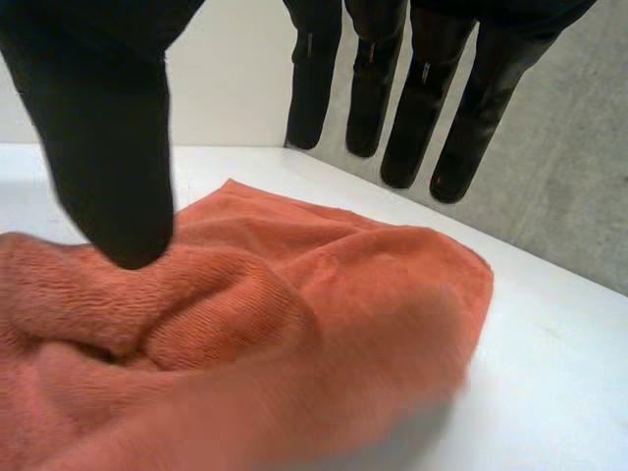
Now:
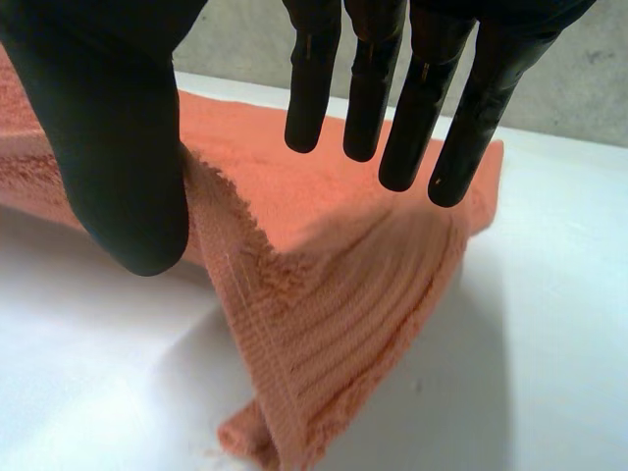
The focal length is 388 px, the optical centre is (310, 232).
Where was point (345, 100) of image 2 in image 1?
[561, 269]
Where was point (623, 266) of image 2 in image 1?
out of view
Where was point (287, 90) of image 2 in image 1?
[493, 239]
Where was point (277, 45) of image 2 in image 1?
[494, 194]
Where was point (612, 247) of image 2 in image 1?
out of view
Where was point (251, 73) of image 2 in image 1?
[457, 210]
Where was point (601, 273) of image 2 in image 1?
out of view
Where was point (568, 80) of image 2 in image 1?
out of view
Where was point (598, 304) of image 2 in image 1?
out of view
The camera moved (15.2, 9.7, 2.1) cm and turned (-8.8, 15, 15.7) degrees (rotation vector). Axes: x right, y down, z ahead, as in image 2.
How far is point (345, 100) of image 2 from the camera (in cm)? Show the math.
Same point in image 1: (561, 269)
Lens distortion: small
With the camera's turn undone = (561, 269) rotated by (8.8, -15, -15.7) degrees = (431, 160)
Disparity in x = 431 − 345 = 86 px
Pixels from centre = 431 − 310 = 121 px
Depth = (focal length × move right − pixels from centre × move ahead) / disparity = (388 × 15.2 − 121 × 2.1) / 86 = (5897.6 − 254.1) / 86 = 5643.5 / 86 = 65.6 cm
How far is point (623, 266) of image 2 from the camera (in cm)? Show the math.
Same point in image 1: out of view, so can't triangulate
Estimated depth ≈ 30.6 cm
